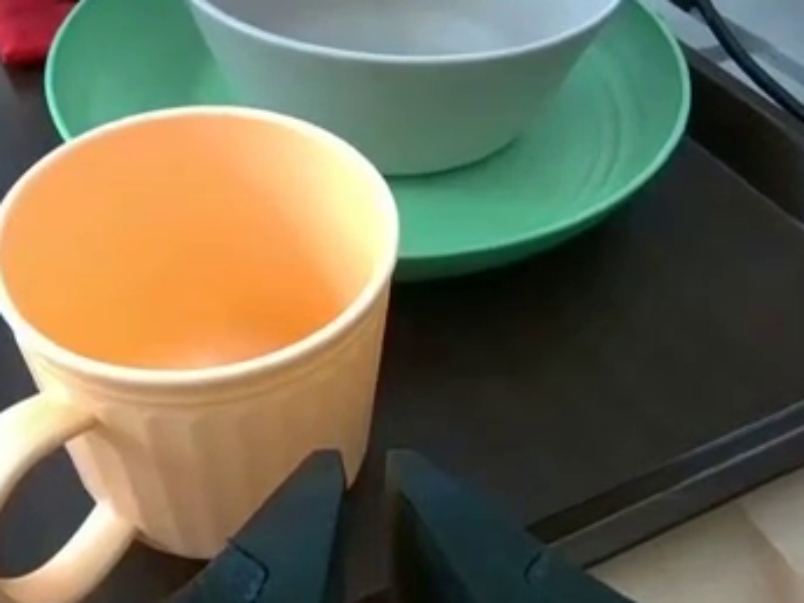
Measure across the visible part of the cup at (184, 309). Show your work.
Real size ≈ 11.3 cm
Edges: (124, 550), (235, 108)
Size in the image = √((235 - 124)² + (550 - 108)²) = 456 px
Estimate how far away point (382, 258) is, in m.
0.160
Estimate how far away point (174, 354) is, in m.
0.230
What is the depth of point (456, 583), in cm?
7.3
